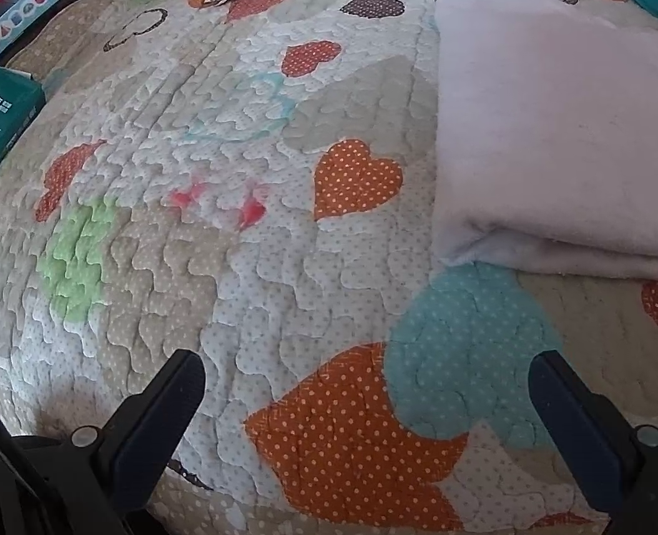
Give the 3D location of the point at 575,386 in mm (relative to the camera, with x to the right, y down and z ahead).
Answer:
(61, 31, 79)

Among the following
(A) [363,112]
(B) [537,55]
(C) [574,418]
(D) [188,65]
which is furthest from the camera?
(D) [188,65]

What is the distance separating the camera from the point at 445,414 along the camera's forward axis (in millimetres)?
146

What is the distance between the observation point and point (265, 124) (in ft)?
0.874

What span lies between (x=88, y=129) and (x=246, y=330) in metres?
0.298

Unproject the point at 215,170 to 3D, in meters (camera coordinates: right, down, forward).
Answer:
(-0.078, -0.064, 0.247)

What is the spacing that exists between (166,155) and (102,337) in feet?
0.475

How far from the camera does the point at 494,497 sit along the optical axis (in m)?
0.126

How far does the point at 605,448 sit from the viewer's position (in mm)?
58

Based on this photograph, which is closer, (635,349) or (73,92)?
(635,349)

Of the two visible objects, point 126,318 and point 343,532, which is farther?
point 126,318

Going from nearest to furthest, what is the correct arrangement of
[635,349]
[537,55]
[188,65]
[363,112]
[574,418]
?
[574,418] < [635,349] < [537,55] < [363,112] < [188,65]

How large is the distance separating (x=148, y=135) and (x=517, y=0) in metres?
0.353

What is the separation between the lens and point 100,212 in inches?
9.65

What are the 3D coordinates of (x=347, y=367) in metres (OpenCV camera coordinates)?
(0.008, 0.044, 0.165)

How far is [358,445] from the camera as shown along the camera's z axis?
0.150 m

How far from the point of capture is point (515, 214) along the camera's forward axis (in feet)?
0.459

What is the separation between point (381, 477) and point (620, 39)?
32.7 centimetres

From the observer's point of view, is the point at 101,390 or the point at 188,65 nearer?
the point at 101,390

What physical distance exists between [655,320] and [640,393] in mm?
39

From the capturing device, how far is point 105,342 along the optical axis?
0.195 metres

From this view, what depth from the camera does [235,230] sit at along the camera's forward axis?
21.4cm

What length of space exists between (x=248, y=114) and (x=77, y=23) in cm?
49.4
